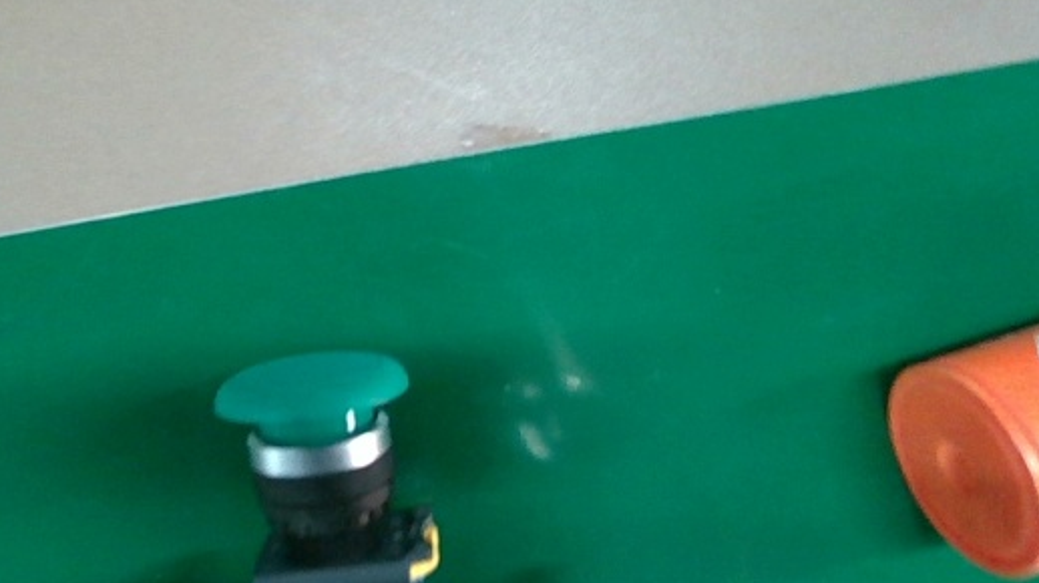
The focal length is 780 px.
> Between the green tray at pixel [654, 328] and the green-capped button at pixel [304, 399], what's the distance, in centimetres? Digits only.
7.8
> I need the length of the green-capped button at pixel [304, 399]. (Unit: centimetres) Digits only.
3.7
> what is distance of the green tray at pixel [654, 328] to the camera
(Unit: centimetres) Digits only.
17.3
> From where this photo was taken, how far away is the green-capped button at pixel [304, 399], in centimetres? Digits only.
15.5
